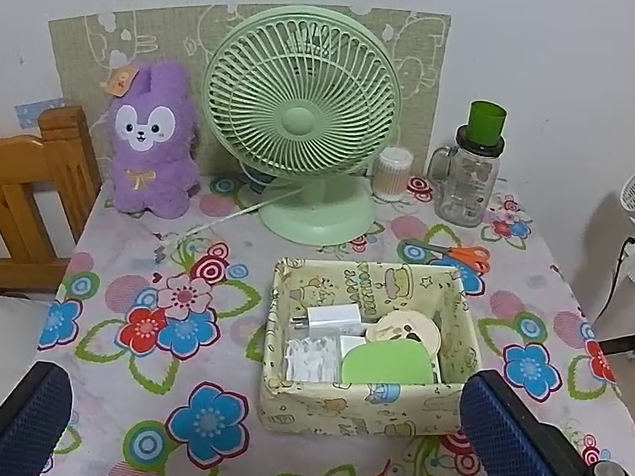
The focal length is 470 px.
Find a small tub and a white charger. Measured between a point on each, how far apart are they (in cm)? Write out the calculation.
Small tub: at (393, 174), depth ≈ 69.2 cm
White charger: at (334, 319), depth ≈ 48.1 cm
Difference in the image plane ≈ 21.7 cm
Depth difference = 69.2 − 48.1 = 21.1 cm
Straight-line distance = √(difference in the image plane² + depth difference²) = √(21.7² + 21.1²) = 30.3 cm
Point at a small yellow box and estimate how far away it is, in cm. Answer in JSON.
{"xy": [365, 420], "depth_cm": 39.7}
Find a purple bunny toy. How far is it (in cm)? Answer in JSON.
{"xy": [155, 142], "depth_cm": 63.6}
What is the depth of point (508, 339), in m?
0.51
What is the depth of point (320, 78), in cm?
44.3
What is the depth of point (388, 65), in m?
0.45
